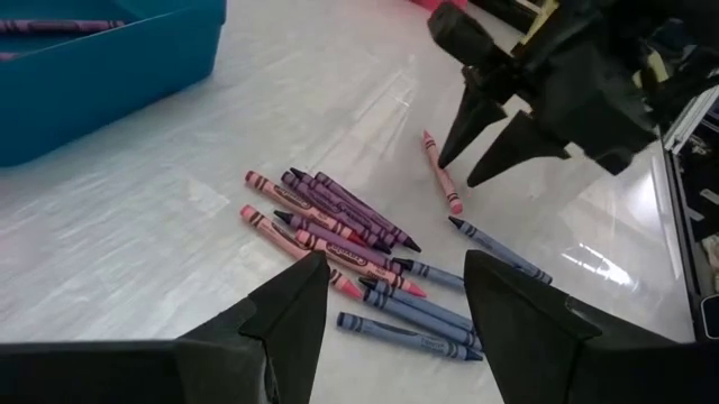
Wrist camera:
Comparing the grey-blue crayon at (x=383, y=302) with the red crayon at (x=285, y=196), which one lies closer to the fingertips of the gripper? the grey-blue crayon
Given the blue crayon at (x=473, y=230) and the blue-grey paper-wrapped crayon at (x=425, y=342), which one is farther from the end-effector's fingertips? the blue crayon
